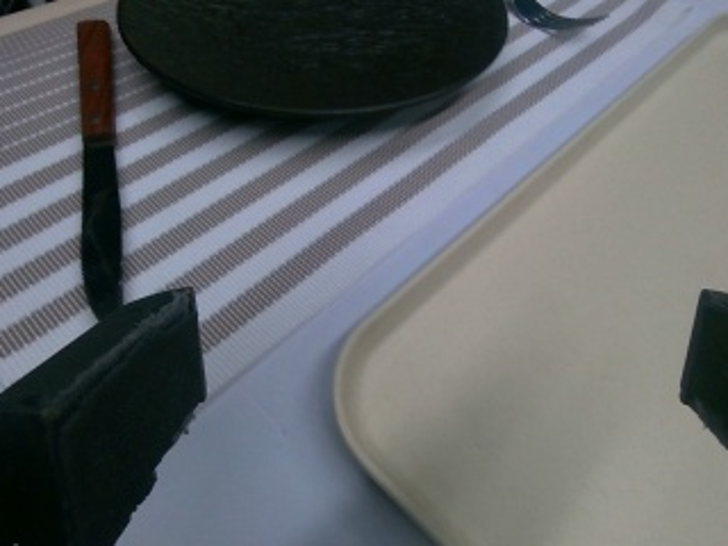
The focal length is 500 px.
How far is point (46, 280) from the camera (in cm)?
18.3
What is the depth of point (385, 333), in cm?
17.4
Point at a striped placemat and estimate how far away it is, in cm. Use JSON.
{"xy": [271, 205], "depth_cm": 21.2}
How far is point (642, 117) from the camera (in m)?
0.263
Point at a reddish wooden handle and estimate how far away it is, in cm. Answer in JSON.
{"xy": [92, 28], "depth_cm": 25.9}
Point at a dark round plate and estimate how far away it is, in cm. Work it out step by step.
Pixel: (290, 58)
Opposite edges: (137, 58), (494, 58)
Size in the image = 494 - 137 = 357 px
Real size ≈ 17.1 cm
Depth = focal length · real size / size in the image = 500 · 17.1 / 357 = 23.9 cm
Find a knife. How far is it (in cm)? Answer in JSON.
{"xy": [101, 237], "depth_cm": 18.8}
